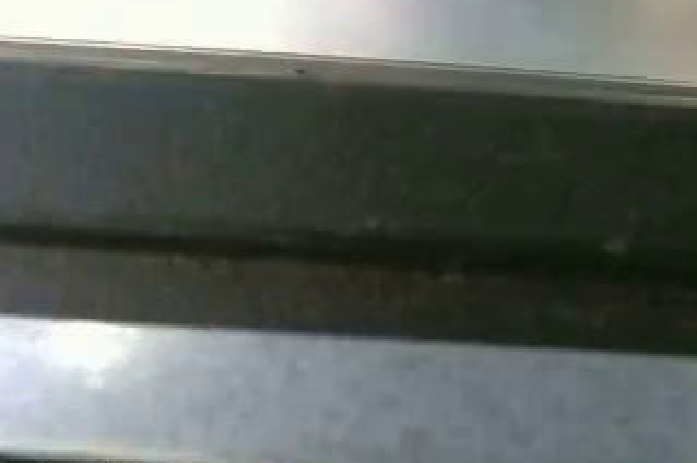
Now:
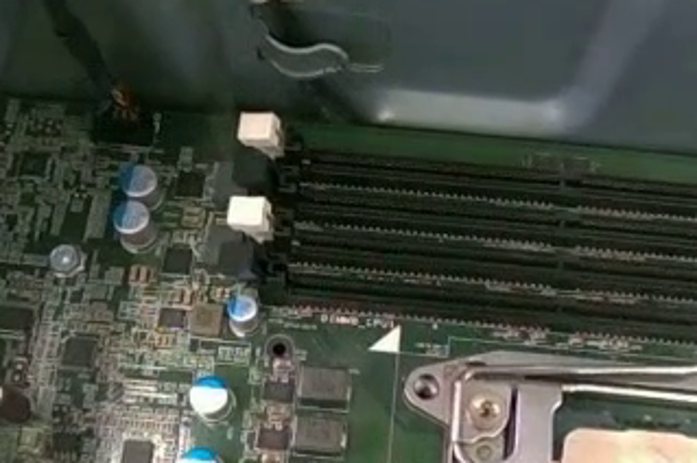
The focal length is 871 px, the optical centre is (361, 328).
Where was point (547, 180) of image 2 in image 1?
hidden
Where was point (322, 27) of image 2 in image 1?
out of view
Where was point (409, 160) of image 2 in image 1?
hidden
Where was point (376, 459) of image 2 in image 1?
out of view
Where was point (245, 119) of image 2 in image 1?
out of view
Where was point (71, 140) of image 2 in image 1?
out of view
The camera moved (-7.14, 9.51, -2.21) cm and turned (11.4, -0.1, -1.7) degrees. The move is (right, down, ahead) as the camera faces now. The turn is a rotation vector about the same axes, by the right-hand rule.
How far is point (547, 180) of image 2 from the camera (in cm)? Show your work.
Same point in image 1: hidden, so can't triangulate
Estimated depth ≈ 19.8 cm
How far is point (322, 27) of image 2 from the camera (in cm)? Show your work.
Same point in image 1: out of view, so can't triangulate
Estimated depth ≈ 18.1 cm
